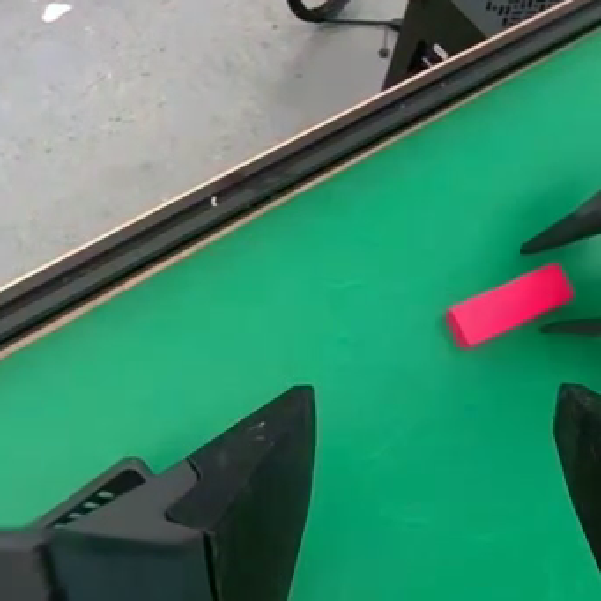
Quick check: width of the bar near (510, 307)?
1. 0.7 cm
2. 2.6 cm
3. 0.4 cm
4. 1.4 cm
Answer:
2. 2.6 cm
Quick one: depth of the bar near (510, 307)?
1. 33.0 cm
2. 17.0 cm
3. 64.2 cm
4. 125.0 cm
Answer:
1. 33.0 cm
